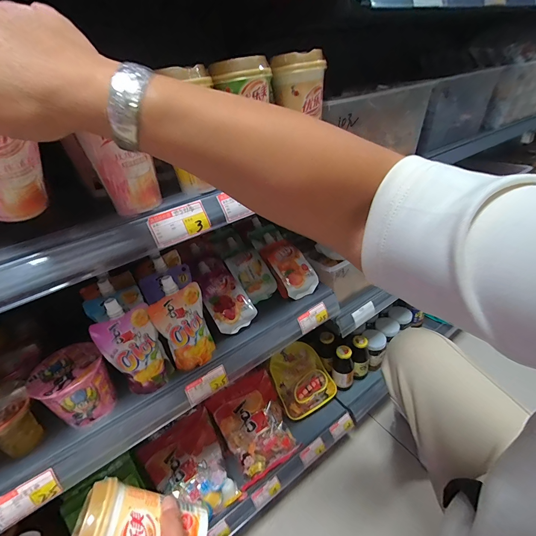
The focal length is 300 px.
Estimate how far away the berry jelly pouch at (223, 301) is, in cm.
59.3
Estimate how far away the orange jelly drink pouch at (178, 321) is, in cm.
48.5
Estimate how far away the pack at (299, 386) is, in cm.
81.9
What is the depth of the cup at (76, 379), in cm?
45.1
